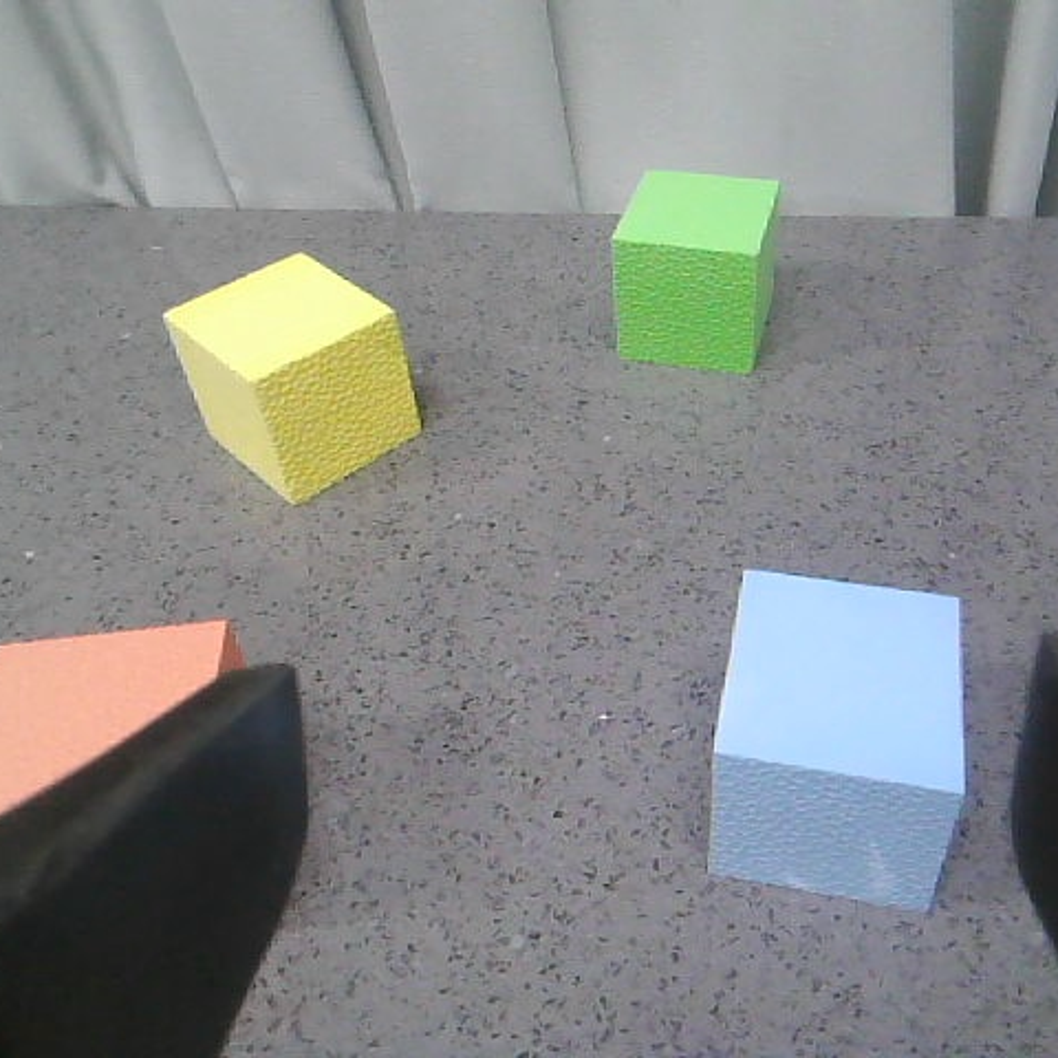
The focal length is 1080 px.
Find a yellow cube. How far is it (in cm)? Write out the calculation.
Location: (294, 362)
Opposite edges: (257, 273), (347, 474)
Span in pixels = sqrt((347 - 257)^2 + (474 - 273)^2) = 220 px
True span ≈ 8.5 cm
Distance from the camera = focal length * true span / span in pixels = 1080 * 8.5 / 220 = 41.7 cm
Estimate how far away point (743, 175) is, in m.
0.563
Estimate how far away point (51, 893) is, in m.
0.065
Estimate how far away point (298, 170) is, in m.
0.567
